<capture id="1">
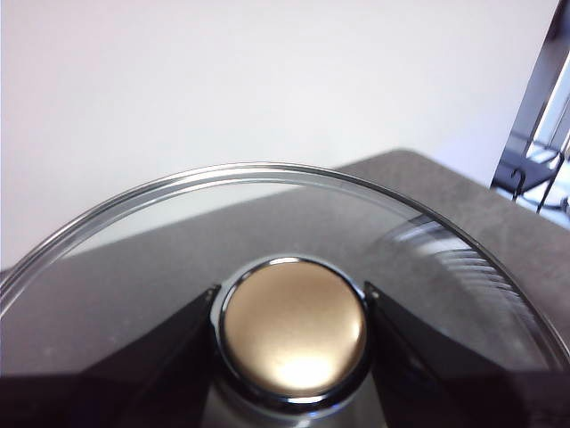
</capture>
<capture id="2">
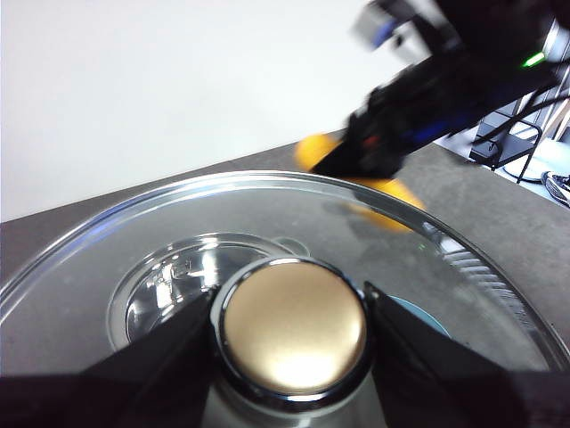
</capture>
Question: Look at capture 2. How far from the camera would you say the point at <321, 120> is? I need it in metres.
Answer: Looks like 1.144 m.

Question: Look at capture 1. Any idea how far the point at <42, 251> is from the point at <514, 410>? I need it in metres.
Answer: Best guess: 0.186 m.

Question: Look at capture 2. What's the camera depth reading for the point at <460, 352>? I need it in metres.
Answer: The camera is 0.087 m from the point at <460, 352>.

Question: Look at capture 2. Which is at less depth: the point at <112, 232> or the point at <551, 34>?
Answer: That would be the point at <112, 232>.

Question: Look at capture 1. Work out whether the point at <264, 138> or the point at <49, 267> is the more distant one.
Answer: The point at <264, 138> is farther.

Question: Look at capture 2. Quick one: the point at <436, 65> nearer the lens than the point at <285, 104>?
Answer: Yes

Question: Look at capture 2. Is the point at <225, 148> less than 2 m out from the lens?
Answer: Yes

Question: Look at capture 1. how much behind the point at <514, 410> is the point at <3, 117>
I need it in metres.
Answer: About 0.520 m.

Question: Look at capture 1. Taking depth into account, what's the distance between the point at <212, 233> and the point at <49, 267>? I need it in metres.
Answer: approx 0.551 m

